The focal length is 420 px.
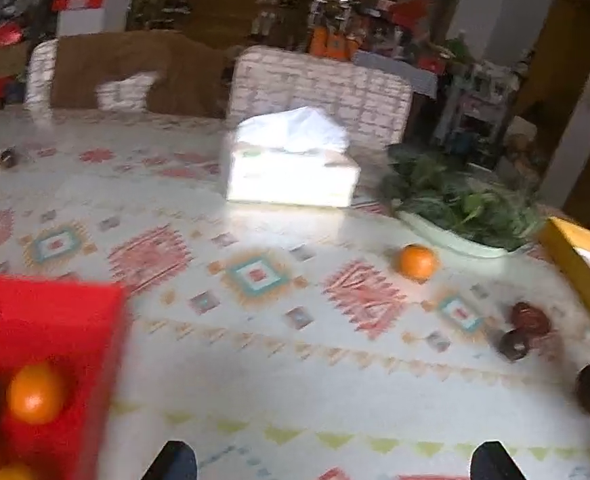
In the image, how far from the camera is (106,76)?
0.816 meters

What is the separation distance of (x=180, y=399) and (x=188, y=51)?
821mm

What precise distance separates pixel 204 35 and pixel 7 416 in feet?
12.173

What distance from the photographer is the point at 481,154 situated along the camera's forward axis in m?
3.527

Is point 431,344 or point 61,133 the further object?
point 61,133

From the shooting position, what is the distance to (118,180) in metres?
0.442

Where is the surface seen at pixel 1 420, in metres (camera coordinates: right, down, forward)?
(-0.168, 0.087, 0.174)

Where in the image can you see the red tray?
[66,311]

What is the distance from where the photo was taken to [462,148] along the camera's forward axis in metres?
3.620

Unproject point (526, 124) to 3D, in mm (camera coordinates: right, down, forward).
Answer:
(2003, -1143, 3240)

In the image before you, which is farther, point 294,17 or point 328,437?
point 294,17

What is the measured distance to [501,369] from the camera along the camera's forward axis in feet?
0.955

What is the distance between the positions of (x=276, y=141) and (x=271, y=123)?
0.073 ft

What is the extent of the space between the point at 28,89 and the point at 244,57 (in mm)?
519

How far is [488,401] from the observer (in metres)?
0.259

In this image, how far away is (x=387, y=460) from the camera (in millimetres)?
207

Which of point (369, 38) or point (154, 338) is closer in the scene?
point (154, 338)

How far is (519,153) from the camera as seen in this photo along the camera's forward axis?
3.185m
